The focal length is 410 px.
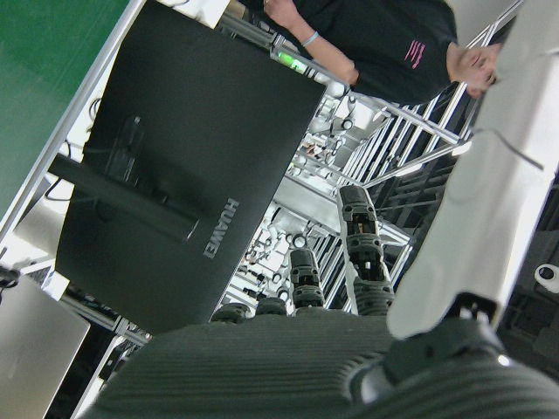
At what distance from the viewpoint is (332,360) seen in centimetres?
7.8

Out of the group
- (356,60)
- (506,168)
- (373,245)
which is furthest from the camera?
(356,60)

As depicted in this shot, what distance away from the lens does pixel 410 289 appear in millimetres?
75

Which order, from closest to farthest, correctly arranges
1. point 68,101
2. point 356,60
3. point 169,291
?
point 68,101 → point 169,291 → point 356,60

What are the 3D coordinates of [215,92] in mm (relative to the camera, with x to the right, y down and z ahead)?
(-94, -172, 583)

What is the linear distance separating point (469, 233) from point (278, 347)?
0.141 ft

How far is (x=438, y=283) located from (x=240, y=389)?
1.55 inches

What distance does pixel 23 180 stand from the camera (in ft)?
0.839

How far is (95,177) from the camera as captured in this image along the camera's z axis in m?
0.571

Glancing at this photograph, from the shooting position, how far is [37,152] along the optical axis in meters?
0.255

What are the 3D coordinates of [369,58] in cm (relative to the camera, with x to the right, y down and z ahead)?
(32.5, -56.9, 149.2)

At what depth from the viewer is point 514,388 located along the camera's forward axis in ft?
0.186

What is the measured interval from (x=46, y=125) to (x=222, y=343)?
0.226 meters

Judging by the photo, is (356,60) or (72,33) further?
(356,60)

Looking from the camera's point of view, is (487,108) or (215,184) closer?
(487,108)

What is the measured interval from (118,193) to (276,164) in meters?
0.227

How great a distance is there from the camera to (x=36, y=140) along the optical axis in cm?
24.8

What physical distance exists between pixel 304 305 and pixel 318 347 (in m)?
0.136

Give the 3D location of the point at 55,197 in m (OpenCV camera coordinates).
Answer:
(-0.410, -0.027, 0.736)

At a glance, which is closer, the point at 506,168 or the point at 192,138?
the point at 506,168

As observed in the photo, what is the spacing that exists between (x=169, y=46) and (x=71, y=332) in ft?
2.317

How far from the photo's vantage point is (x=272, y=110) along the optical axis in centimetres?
57.2

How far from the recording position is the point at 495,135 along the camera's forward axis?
2.86 inches
